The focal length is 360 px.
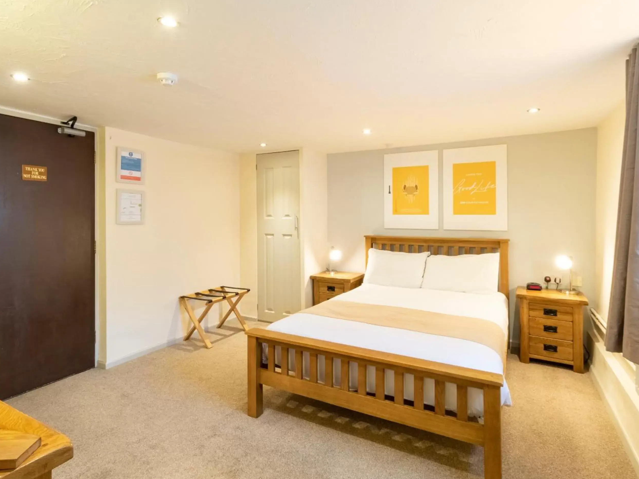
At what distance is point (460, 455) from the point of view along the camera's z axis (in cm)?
203

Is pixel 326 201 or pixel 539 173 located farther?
pixel 326 201

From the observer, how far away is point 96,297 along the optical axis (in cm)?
328

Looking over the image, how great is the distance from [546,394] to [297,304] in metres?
2.62

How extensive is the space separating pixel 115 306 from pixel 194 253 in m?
1.04

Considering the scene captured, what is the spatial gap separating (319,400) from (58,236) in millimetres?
2510

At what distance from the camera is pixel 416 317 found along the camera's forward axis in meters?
2.59

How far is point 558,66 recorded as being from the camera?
1.99 m

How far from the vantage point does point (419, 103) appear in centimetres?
260

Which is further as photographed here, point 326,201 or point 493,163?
point 326,201

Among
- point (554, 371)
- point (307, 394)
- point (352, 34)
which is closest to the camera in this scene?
point (352, 34)

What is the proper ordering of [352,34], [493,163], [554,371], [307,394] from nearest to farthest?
[352,34], [307,394], [554,371], [493,163]

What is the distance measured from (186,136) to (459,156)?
9.37 feet

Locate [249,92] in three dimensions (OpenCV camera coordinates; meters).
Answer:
(-0.46, -0.96, 2.35)

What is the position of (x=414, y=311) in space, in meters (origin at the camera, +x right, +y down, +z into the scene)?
(0.72, 0.55, 2.74)

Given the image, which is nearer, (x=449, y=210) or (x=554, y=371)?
(x=554, y=371)

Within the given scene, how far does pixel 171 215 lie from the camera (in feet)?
12.5

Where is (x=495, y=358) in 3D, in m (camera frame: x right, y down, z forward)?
(0.98, 0.66, 2.00)

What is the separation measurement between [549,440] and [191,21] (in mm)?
2918

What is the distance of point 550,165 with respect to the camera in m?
3.50

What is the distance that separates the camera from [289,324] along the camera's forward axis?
2566 millimetres

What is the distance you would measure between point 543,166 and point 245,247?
3.51m

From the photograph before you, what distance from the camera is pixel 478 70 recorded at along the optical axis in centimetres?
204
